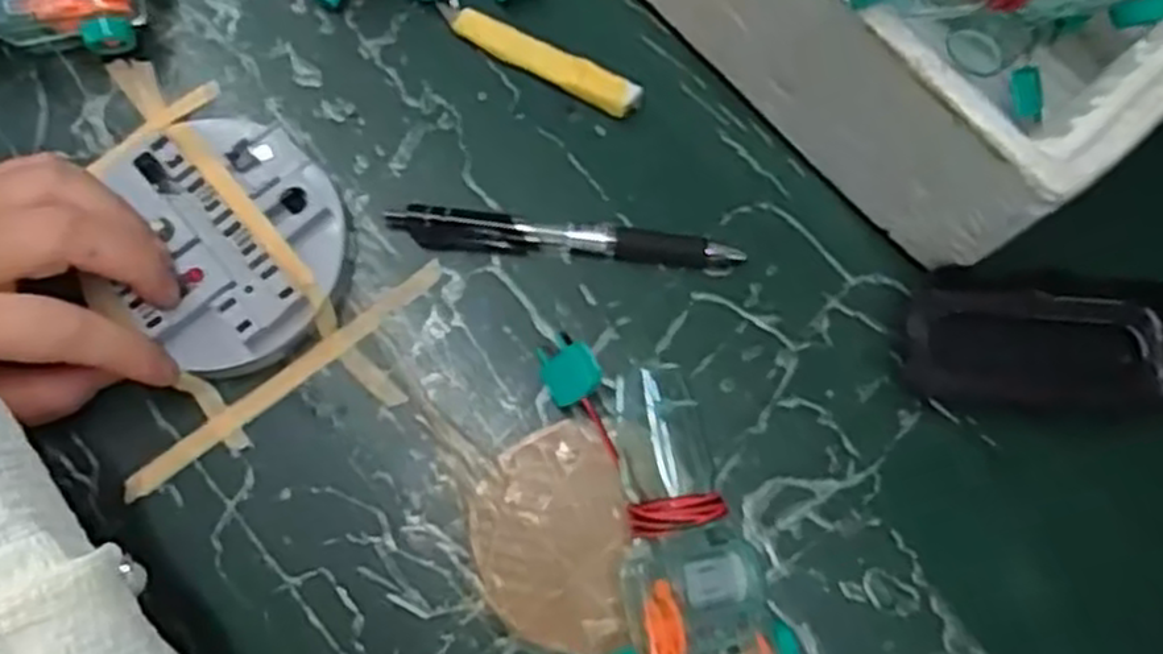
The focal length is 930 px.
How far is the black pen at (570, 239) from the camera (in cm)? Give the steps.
Opposite edges: (385, 223), (740, 250)
Real size across the line of sight ≈ 14.6 cm
Size in the image = sqrt((740 - 385)^2 + (250 - 223)^2) = 356 px
Depth = focal length * real size / size in the image = 930 * 14.6 / 356 = 38.1 cm
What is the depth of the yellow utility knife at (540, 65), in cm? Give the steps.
Opposite edges: (436, 6), (637, 107)
Real size across the line of sight ≈ 9.6 cm
Size in the image = sqrt((637 - 436)^2 + (107 - 6)^2) = 225 px
Depth = focal length * real size / size in the image = 930 * 9.6 / 225 = 39.7 cm
